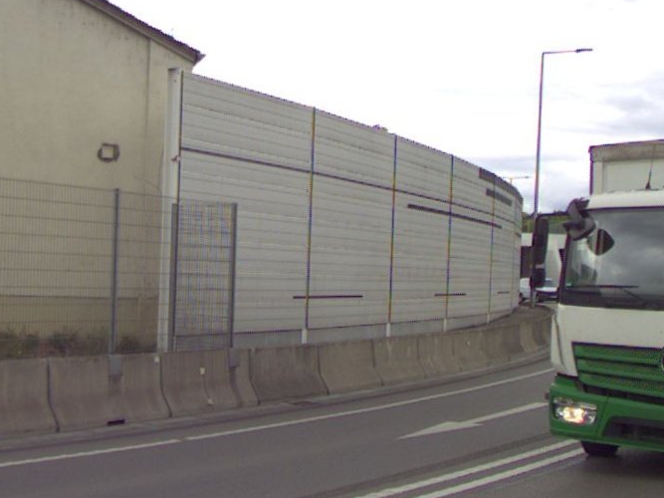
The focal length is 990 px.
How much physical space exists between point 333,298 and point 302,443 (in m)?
8.98

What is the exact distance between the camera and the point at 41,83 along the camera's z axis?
54.9ft

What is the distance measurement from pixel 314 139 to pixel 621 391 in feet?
33.5

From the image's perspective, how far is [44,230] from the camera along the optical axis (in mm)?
16744

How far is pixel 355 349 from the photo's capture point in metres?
17.6

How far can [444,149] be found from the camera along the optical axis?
2519cm

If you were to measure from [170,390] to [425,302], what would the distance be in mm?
11806

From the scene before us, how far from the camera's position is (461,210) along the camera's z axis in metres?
26.6

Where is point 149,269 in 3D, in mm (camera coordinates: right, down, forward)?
(-3226, 340, 17321)

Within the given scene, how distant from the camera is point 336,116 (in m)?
19.5

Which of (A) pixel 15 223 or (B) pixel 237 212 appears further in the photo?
(A) pixel 15 223

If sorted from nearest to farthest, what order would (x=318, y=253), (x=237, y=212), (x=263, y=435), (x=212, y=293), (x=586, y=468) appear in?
(x=586, y=468) < (x=263, y=435) < (x=237, y=212) < (x=212, y=293) < (x=318, y=253)

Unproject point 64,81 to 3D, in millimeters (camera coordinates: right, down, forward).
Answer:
(-4659, -2839, 16880)

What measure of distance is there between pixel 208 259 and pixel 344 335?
504cm

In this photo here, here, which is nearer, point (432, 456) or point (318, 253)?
point (432, 456)

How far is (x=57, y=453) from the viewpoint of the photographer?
9569 mm

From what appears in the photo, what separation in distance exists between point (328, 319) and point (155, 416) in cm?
709

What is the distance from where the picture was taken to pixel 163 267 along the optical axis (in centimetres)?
1517

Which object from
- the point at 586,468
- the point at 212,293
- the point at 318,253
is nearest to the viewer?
the point at 586,468

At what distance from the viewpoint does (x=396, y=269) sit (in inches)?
880

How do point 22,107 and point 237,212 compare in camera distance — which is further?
point 22,107

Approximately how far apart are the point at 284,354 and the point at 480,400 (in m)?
2.99

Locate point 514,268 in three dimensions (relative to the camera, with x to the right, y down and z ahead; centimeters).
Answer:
(587, 66, 3460)
